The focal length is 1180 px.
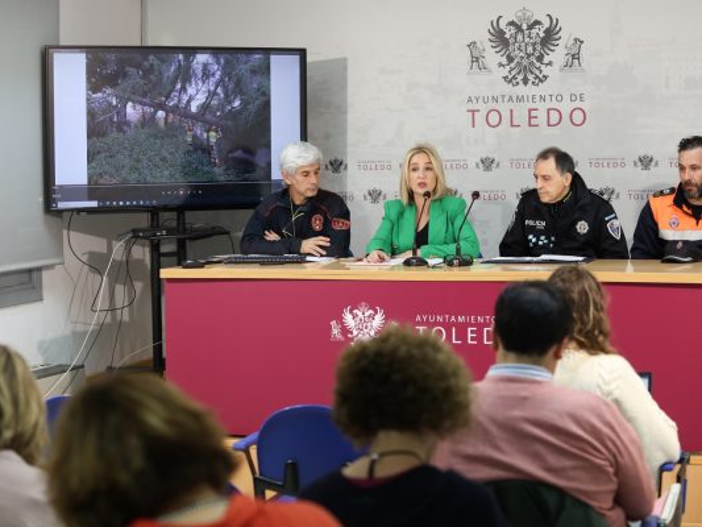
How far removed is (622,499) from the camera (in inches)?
92.3

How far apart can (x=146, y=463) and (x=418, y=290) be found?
3.35 meters

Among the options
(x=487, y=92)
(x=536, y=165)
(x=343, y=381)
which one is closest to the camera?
(x=343, y=381)

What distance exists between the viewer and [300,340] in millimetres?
4774

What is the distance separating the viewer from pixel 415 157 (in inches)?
214

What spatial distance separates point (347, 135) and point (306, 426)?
3744mm

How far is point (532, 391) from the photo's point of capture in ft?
7.32

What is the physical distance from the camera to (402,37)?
6468 millimetres

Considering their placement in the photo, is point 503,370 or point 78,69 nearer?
point 503,370

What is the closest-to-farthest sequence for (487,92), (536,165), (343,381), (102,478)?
(102,478)
(343,381)
(536,165)
(487,92)

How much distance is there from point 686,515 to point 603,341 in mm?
1859

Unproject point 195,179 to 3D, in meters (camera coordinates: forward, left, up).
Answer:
(6.12, 0.81, 0.43)

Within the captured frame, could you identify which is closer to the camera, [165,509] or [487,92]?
[165,509]

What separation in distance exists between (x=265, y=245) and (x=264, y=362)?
0.85 metres

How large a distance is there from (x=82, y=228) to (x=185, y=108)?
0.83 m

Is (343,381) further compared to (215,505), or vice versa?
(343,381)

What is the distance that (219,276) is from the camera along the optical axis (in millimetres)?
4834

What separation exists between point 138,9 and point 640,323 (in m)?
3.74

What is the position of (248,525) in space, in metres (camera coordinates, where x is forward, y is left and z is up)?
(1.39, 0.12, -0.31)

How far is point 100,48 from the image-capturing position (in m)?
5.89

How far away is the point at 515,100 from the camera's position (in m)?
6.31

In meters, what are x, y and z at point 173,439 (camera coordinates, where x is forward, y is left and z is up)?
(1.32, 0.20, -0.20)

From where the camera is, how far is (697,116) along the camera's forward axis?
19.9 ft
